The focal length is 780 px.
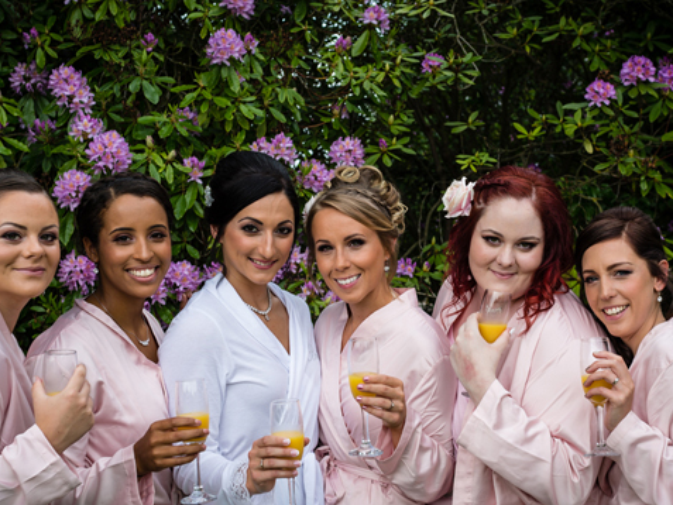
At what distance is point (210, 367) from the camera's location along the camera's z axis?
10.2 feet

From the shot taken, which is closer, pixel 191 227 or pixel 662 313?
pixel 662 313

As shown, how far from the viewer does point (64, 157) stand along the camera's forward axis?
418 cm

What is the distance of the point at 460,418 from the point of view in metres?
3.27

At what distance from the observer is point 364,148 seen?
181 inches

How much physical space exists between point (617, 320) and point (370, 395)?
1.15 metres

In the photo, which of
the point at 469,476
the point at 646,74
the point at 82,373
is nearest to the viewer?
the point at 82,373

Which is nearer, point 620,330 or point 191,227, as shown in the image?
point 620,330

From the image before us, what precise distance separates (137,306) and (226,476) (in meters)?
0.87

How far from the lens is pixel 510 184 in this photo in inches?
130

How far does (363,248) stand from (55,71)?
2010 mm

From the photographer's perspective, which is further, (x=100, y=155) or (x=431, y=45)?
(x=431, y=45)

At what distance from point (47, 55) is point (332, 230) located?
6.93 feet

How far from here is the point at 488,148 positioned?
554 centimetres

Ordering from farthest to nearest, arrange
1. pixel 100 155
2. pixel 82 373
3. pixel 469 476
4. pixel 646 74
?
pixel 646 74
pixel 100 155
pixel 469 476
pixel 82 373

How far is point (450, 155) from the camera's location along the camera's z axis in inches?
231

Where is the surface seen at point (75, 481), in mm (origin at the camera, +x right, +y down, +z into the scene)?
(-881, 773, 2592)

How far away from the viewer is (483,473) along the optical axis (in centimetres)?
312

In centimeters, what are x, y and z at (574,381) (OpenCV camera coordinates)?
(93, 50, 306)

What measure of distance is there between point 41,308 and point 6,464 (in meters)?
1.69

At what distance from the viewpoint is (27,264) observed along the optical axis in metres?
2.93

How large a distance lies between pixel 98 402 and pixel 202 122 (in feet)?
5.96

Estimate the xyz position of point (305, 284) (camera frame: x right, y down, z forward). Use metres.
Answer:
(-0.17, 0.17, 4.29)
